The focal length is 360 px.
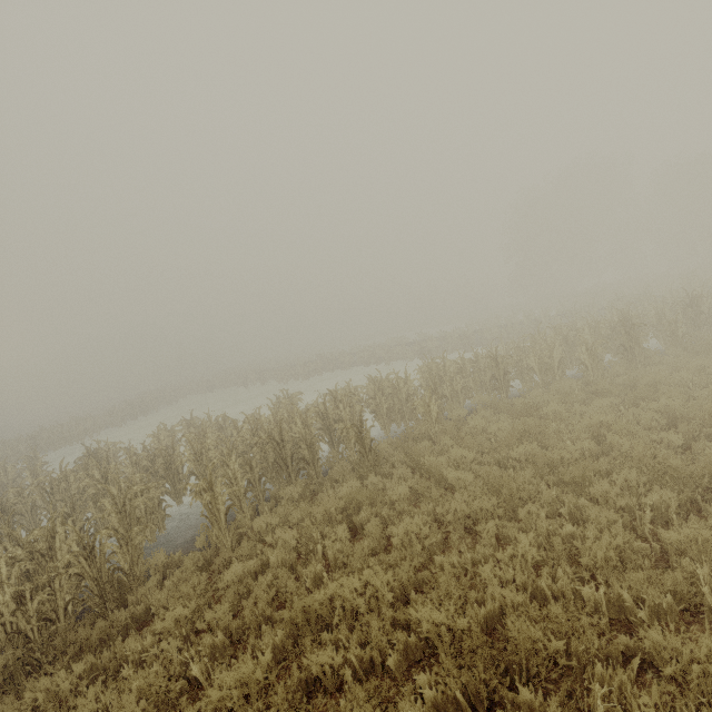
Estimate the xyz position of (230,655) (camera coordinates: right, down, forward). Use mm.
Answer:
(-1618, 3875, 4602)

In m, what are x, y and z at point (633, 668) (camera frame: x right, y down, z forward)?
(2.46, 2.76, 3.15)

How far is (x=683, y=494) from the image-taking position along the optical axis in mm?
4961

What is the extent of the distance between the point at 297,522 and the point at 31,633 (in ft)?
13.3

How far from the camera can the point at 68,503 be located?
9.73m

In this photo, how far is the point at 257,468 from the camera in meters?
8.56

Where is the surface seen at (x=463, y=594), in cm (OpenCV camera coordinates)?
(126, 279, 417)

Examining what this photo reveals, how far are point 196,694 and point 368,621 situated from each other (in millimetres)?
2149

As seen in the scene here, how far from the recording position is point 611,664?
119 inches

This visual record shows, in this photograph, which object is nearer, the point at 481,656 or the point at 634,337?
the point at 481,656

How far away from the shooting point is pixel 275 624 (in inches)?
178

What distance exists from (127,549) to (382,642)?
4.69m

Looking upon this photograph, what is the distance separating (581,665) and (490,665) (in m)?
0.93

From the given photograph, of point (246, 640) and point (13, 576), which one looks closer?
point (246, 640)

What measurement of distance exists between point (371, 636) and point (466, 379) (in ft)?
29.6

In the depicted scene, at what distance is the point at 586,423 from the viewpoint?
768 cm

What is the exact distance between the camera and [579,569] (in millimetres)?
4359

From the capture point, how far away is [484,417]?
1008 cm

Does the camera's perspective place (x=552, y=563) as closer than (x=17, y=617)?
Yes

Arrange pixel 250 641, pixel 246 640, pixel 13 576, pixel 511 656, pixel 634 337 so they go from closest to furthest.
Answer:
pixel 511 656 → pixel 250 641 → pixel 246 640 → pixel 13 576 → pixel 634 337

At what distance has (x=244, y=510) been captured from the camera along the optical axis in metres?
7.46

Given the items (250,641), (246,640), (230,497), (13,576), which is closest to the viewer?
(250,641)
